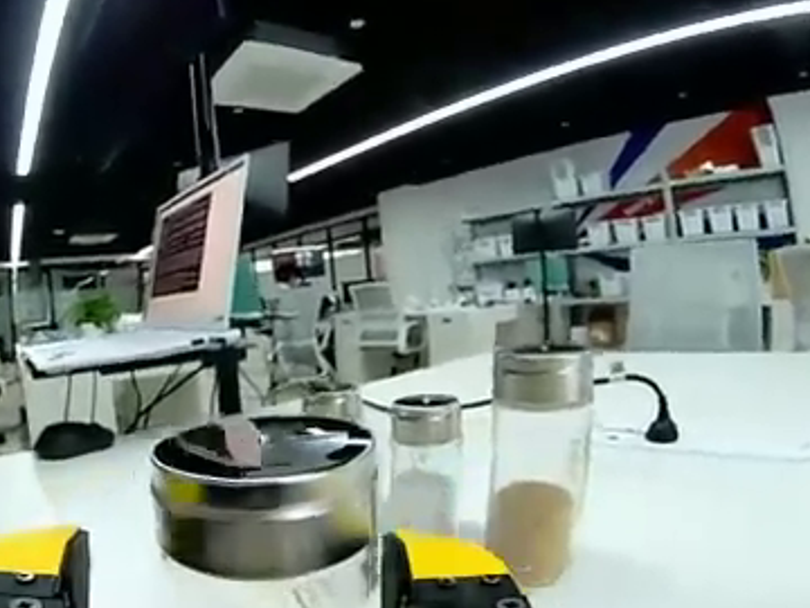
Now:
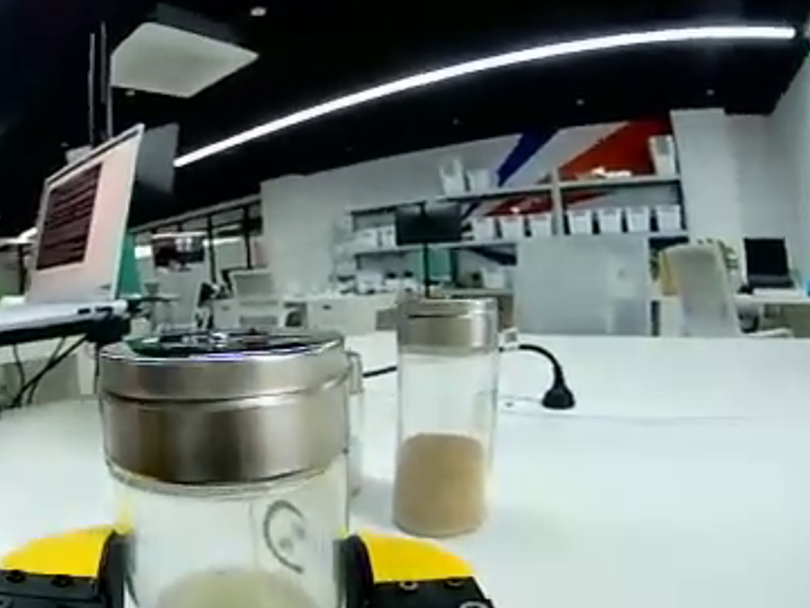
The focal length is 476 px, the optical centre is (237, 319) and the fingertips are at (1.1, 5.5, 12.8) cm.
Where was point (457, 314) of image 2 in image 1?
[551, 370]
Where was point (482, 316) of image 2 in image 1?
[576, 371]
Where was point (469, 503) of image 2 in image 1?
[557, 552]
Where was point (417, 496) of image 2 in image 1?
[507, 544]
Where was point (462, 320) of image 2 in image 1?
[555, 377]
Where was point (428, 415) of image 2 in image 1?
[521, 464]
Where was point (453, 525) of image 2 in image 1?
[540, 576]
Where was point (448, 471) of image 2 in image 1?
[538, 520]
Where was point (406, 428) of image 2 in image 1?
[498, 480]
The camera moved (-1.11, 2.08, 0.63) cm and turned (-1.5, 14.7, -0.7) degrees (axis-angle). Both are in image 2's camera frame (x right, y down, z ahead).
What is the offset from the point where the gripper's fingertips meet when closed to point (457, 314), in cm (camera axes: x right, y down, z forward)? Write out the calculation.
In image 1: (551, 370)
Lens distortion: too large to triangulate
Estimated depth ≈ 20.9 cm
Right of the camera ≈ 10.5 cm
Down from the camera ≈ -0.3 cm
Offset = (right, down, depth) − fingertips = (10.5, -0.3, 20.9) − (1.1, 5.5, 12.8) = (9.4, -5.8, 8.1) cm
Would the fingertips close on that exact spot? no
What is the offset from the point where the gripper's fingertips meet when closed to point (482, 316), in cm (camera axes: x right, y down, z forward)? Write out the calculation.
In image 1: (576, 371)
Lens distortion: too large to triangulate
Estimated depth ≈ 21.1 cm
Right of the camera ≈ 12.0 cm
Down from the camera ≈ -0.2 cm
Offset = (right, down, depth) − fingertips = (12.0, -0.2, 21.1) − (1.1, 5.5, 12.8) = (10.9, -5.7, 8.3) cm
Would the fingertips close on that exact spot? no
